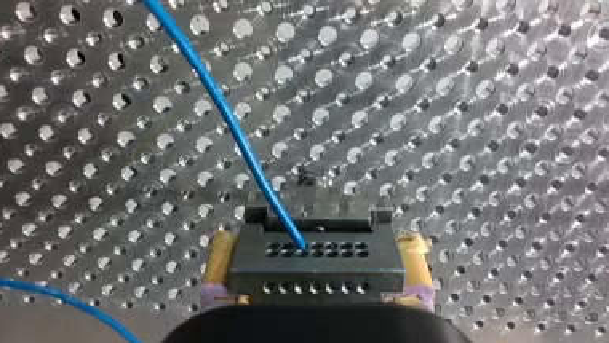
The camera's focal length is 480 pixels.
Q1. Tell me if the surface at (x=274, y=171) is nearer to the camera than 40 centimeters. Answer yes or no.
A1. Yes.

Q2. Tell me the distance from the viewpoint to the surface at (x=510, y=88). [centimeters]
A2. 23.7 centimeters.

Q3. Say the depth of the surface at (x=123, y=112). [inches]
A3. 9.6 inches.

